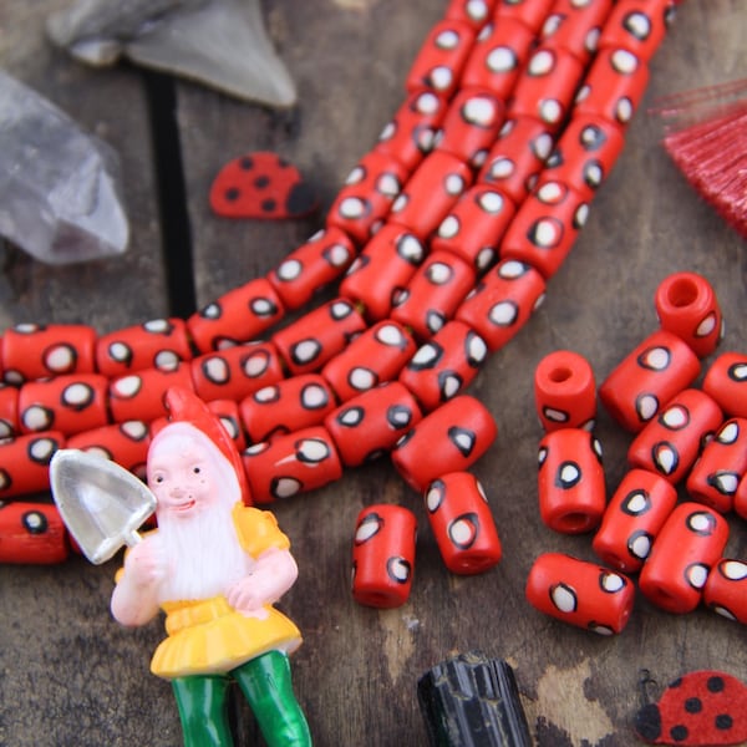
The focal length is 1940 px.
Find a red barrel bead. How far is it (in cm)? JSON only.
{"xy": [580, 593], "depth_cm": 21.0}
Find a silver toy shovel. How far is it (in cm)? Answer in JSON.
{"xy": [98, 502], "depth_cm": 20.2}
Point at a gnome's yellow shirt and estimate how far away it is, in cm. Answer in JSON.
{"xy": [220, 621], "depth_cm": 20.0}
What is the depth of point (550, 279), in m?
0.240
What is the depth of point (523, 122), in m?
0.239
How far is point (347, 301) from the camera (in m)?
0.233
